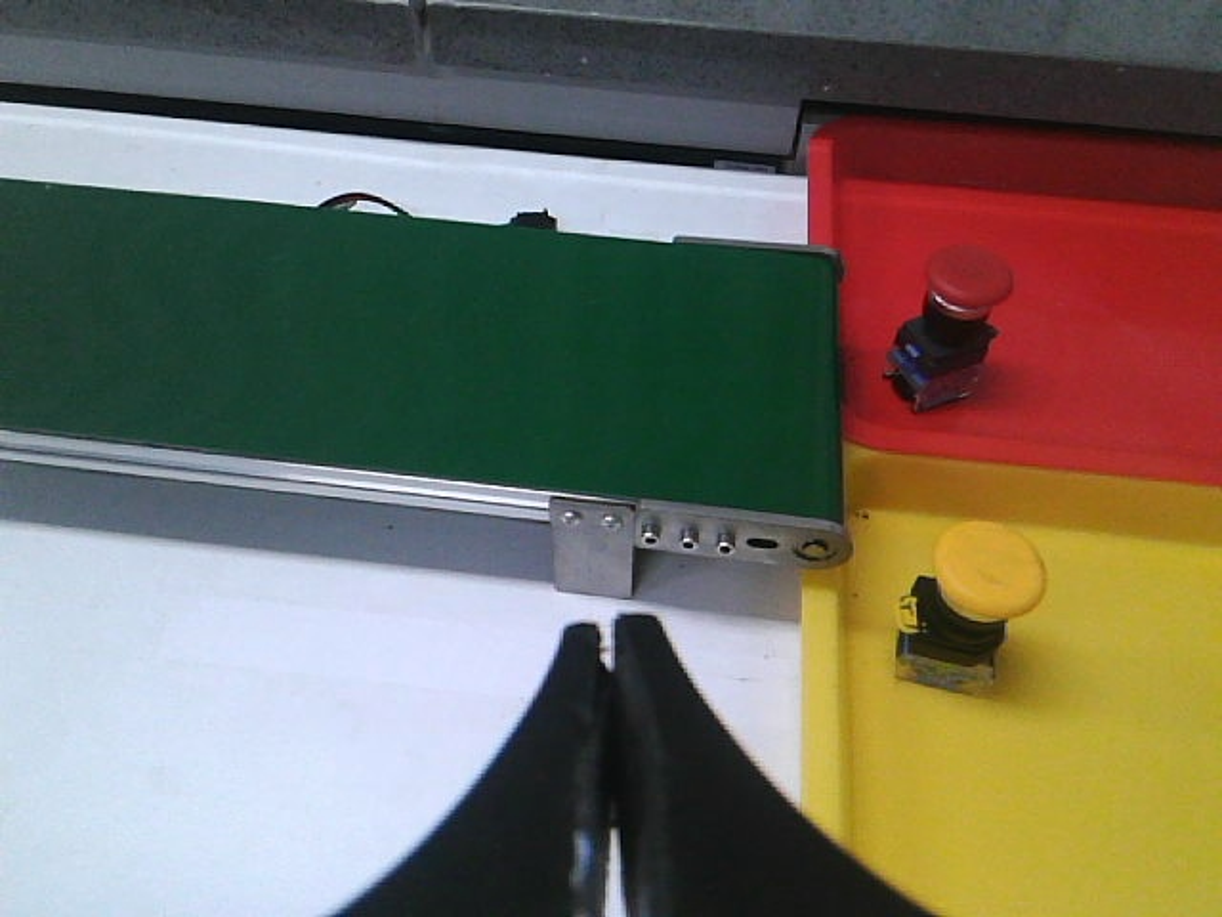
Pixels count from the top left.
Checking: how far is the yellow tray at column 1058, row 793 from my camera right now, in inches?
~13.8 in
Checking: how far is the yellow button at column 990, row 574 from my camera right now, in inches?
~12.8 in
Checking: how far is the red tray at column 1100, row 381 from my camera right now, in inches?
~18.8 in
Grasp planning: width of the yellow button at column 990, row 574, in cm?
~3.6 cm
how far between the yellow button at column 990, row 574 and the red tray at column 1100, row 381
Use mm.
~205 mm
